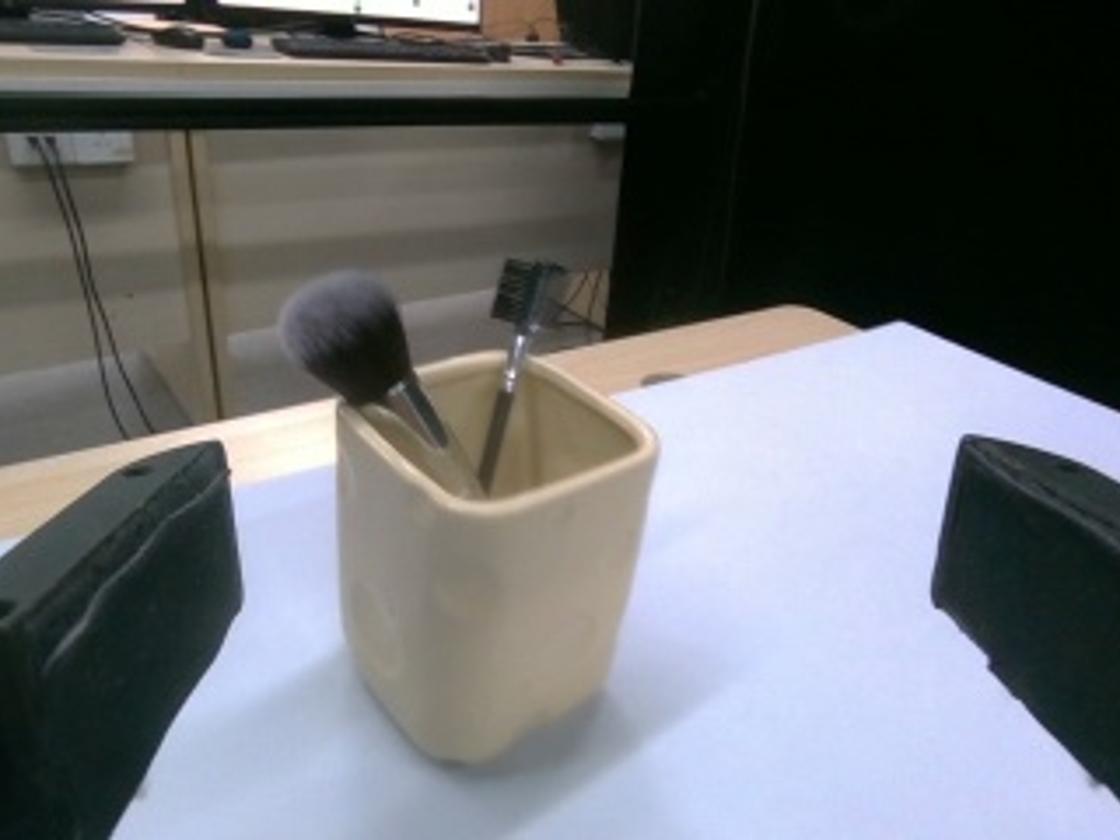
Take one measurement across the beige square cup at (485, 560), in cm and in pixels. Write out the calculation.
True size: about 9.4 cm
Edges: (341, 560), (635, 560)
Size in pixels = 635 - 341 = 294 px
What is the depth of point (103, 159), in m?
1.194
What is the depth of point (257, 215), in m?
1.413
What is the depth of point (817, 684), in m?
0.295
